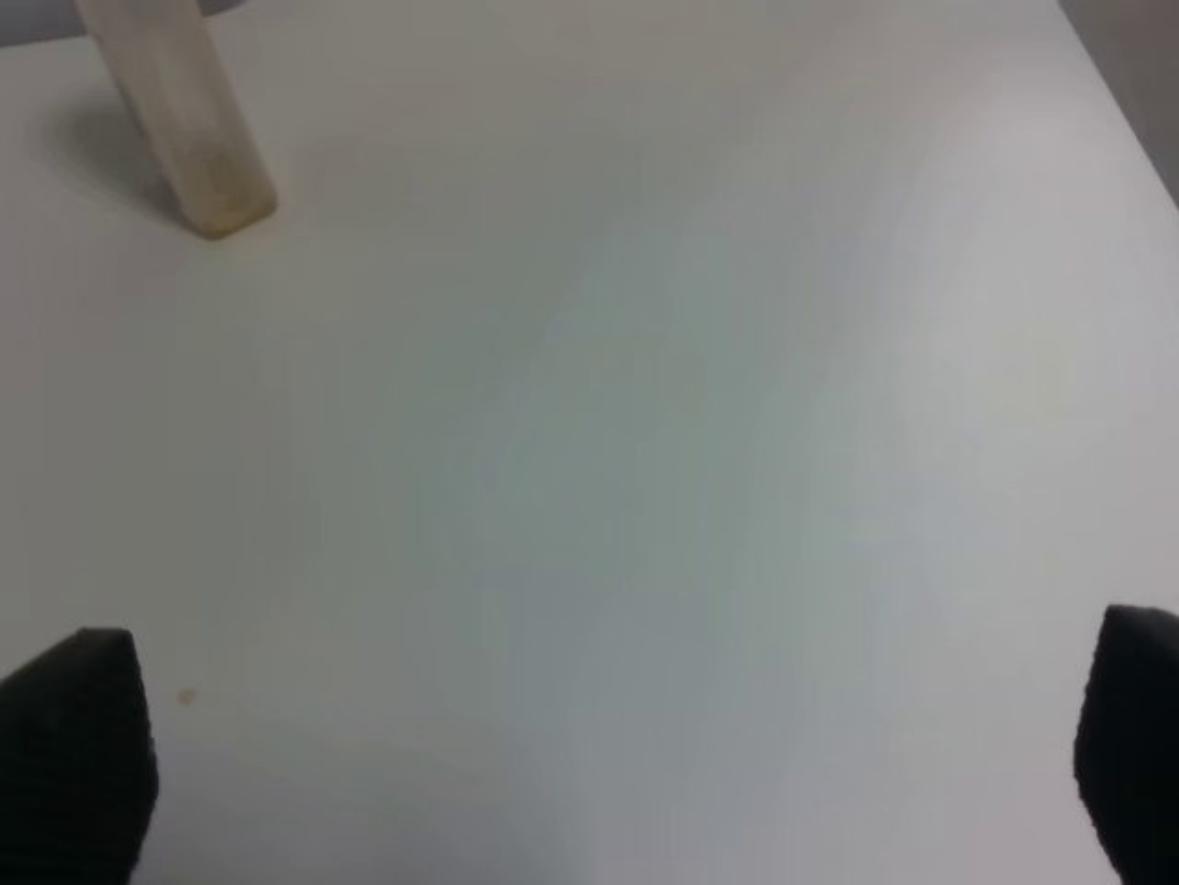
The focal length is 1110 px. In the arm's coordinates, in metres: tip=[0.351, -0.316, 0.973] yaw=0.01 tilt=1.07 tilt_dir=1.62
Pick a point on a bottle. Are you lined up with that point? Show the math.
Bottle: pixel (179, 122)
Going straight down, the gripper lands: below the picture
Error right in the picture ≈ -0.182 m
Error up in the picture ≈ 0.343 m
Picture right, in the arm's axes = (cos(yaw), sin(yaw)) = (cos(0.01), sin(0.01)) = (1.000, 0.010)
Picture up, in the arm's axes = (-sin(yaw), cos(yaw)) = (-0.010, 1.000)
Move = error right × picture right + error up × picture up = -0.182 × (1.000, 0.010) + 0.343 × (-0.010, 1.000) = (-0.185, 0.341) m
New position = tip + move = (0.351, -0.316) + (-0.185, 0.341) = (0.166, 0.025) m
Distance to move = √((-0.185)² + 0.341²) = 0.388 m
Lined up (within 0.02 m)? 0.388 ≥ 0.02, so no
